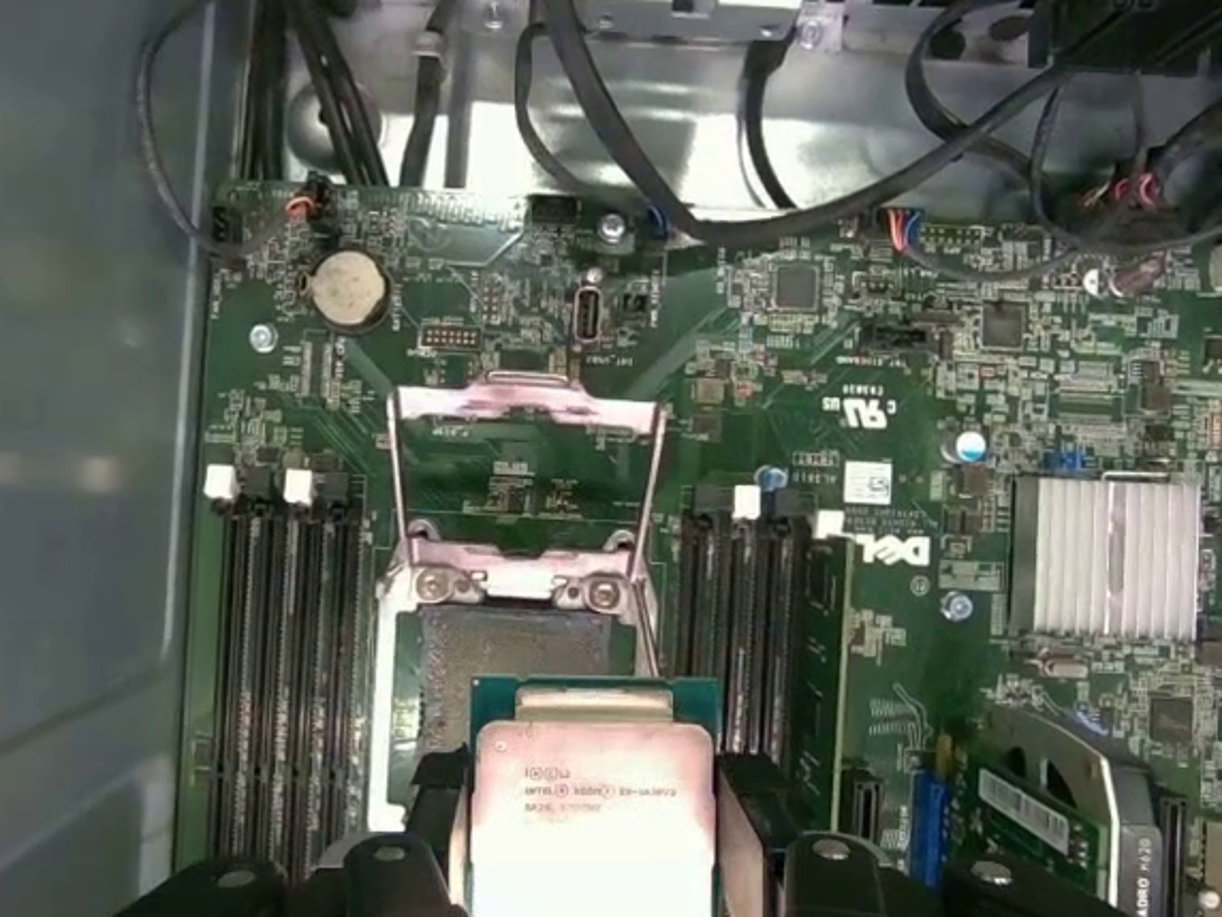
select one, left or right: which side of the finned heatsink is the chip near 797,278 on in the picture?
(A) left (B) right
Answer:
A
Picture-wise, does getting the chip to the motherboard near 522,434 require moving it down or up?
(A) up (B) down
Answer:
B
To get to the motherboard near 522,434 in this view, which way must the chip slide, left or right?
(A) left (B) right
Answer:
A
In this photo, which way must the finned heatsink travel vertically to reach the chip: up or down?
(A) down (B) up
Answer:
B
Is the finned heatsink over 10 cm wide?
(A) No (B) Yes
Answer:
A
